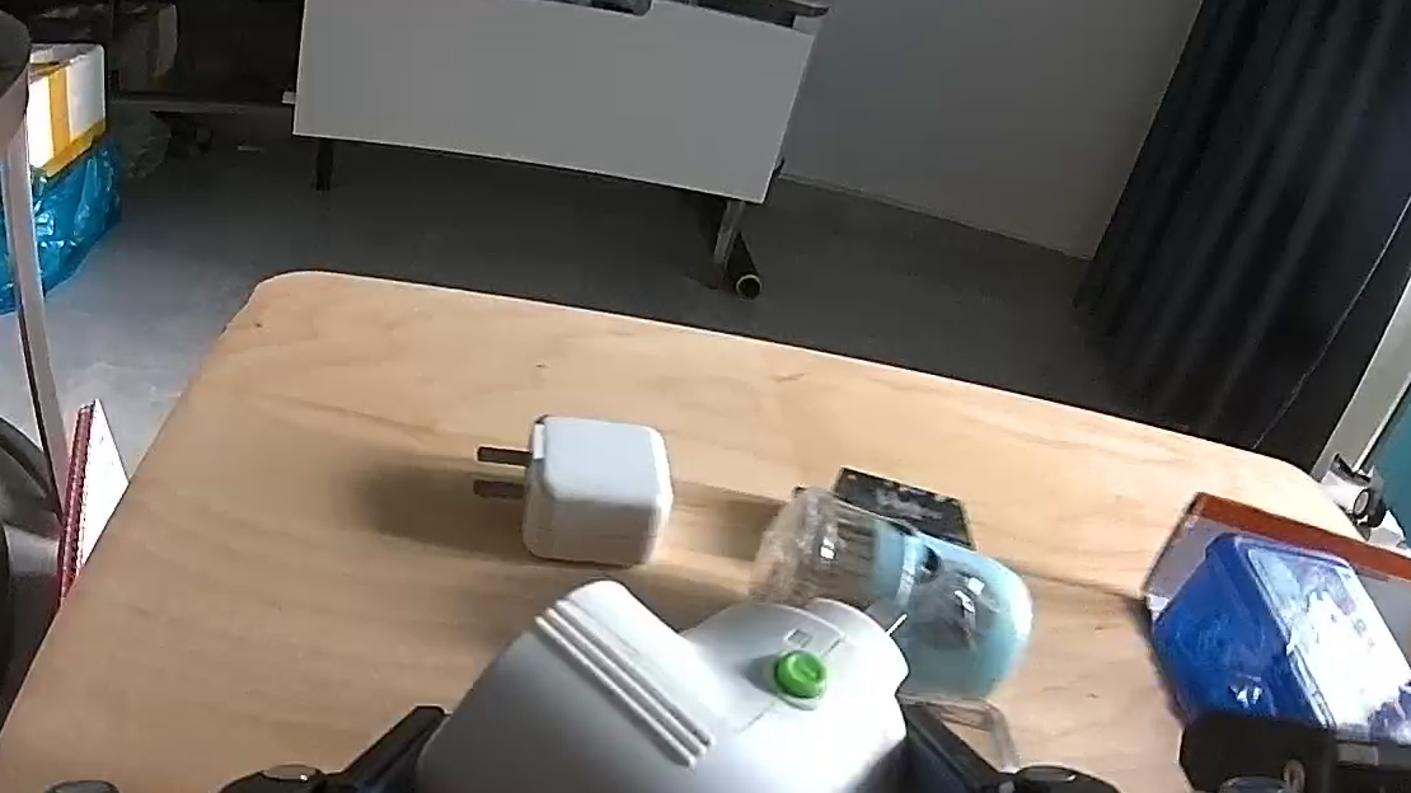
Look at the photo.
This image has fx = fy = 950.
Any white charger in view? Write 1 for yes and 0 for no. 1
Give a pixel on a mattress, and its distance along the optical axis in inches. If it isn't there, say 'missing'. missing
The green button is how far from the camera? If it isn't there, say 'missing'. Depth: 4.6in.
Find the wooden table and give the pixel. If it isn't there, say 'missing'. (271,585)
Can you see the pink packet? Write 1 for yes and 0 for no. 0
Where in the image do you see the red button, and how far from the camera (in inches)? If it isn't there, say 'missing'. missing
